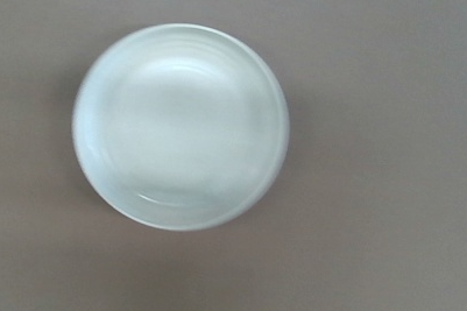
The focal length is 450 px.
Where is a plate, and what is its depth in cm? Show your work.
Location: (181, 112)
Endpoints: (72, 127), (288, 127)
Span in pixels = 288 - 72 = 216 px
Real span ≈ 20.2 cm
Depth = focal length * real span / span in pixels = 450 * 20.2 / 216 = 42.1 cm
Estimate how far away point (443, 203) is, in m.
0.466
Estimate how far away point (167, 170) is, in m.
0.457
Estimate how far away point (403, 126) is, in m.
0.443
